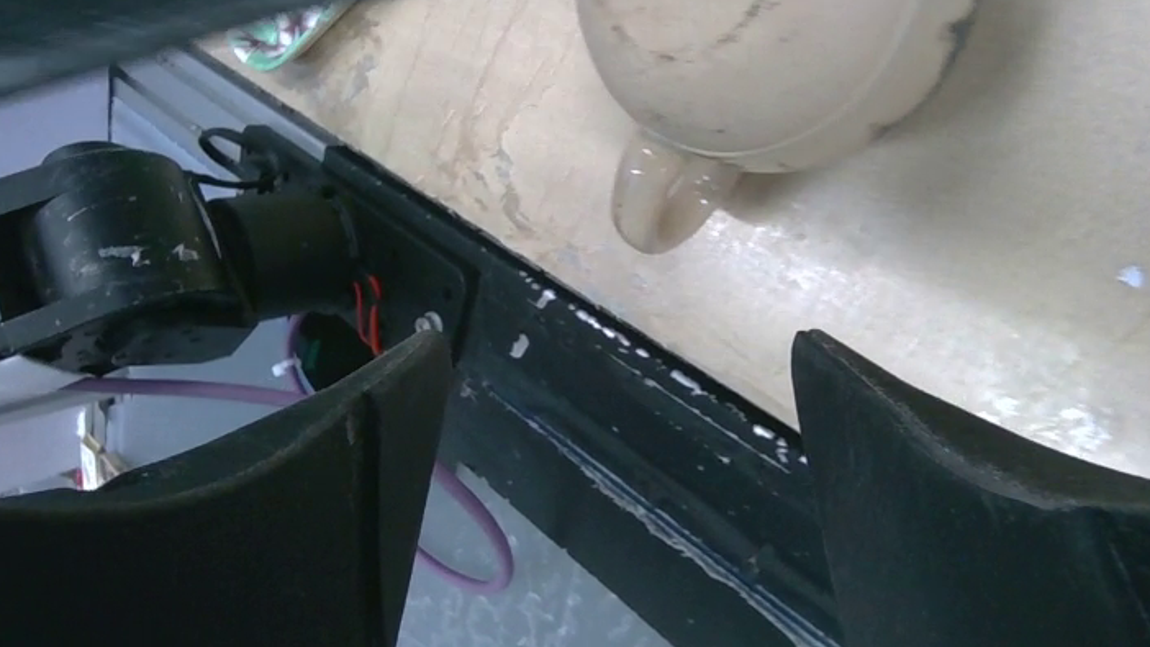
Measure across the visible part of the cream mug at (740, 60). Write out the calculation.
True size ≈ 8.2 cm
Edge pixels: (593, 60), (949, 60)
Apparent size = 949 - 593 = 356 px
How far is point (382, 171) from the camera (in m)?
0.371
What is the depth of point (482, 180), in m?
0.327
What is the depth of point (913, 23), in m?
0.142
